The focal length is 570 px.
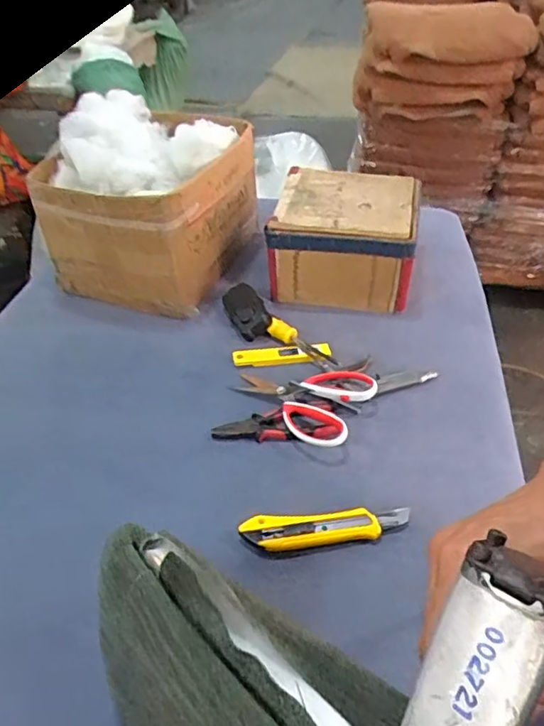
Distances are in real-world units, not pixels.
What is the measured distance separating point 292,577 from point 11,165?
193.1 centimetres

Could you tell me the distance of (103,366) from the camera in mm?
793

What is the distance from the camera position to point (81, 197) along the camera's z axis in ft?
2.612

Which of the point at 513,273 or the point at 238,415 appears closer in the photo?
the point at 238,415

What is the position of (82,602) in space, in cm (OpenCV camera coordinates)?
(-17.8, 22.4, 53.5)

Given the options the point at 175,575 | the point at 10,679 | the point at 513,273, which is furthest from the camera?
the point at 513,273

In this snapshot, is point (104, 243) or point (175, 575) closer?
point (175, 575)

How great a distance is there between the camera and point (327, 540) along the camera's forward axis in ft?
1.869

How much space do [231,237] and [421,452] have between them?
490 millimetres

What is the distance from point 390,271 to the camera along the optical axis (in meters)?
0.820

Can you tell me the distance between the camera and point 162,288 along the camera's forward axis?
2.755 feet

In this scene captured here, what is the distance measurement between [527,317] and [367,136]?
0.874 metres

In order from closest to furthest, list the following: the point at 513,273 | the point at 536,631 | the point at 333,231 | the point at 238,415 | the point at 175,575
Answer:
the point at 536,631
the point at 175,575
the point at 238,415
the point at 333,231
the point at 513,273

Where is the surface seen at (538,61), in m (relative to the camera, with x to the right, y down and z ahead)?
(0.693, -0.783, 1.482)

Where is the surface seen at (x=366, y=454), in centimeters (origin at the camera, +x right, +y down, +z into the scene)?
(11.0, 10.6, 66.1)

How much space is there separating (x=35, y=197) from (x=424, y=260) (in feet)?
2.036

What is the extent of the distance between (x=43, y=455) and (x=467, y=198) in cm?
158.3

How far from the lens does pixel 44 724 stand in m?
0.466

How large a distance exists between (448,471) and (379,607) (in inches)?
6.84

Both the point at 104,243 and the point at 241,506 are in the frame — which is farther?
the point at 104,243

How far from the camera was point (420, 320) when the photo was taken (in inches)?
33.47

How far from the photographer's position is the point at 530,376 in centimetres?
179.1

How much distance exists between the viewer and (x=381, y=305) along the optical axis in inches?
34.12
